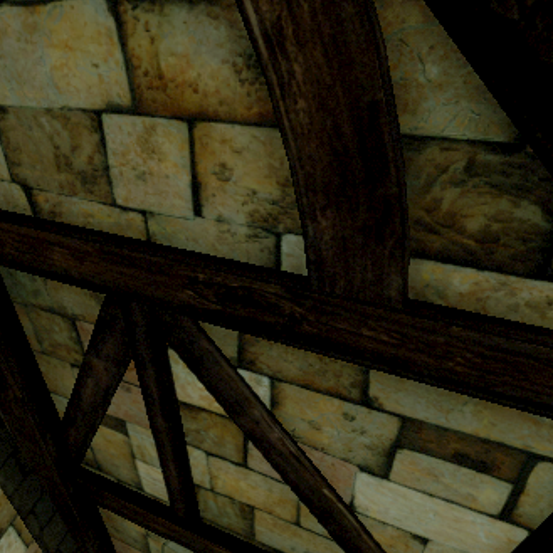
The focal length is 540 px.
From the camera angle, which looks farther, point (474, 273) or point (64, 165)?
point (64, 165)

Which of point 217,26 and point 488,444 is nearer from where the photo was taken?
point 217,26

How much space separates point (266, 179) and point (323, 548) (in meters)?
2.45

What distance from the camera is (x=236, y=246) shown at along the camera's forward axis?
2065 mm

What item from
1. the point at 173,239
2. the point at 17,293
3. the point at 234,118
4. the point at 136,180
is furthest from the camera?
the point at 17,293

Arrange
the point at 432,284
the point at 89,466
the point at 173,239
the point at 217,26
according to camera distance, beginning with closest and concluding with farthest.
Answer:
the point at 217,26, the point at 432,284, the point at 173,239, the point at 89,466

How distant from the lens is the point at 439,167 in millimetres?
1617

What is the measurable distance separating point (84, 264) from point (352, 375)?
4.09 feet

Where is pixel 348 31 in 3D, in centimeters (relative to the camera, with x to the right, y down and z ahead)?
(18, -63, 139)

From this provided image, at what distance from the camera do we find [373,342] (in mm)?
2036

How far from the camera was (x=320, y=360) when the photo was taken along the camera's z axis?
2.31 meters

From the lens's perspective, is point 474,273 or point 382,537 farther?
point 382,537

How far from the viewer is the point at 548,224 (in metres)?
1.63

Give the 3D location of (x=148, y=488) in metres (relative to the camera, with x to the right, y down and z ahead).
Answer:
(-0.92, 1.48, 3.80)

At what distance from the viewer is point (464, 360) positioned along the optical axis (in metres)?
1.95

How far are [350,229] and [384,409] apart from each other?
3.05 ft

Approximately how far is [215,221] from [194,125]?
39cm

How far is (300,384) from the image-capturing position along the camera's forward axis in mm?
2458

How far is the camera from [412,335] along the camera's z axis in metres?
1.95

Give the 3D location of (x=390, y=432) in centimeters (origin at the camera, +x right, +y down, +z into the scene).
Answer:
(46, 65, 245)

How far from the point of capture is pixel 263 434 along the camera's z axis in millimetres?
2766

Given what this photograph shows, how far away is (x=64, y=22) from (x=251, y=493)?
2.70 metres

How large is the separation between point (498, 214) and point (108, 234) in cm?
148
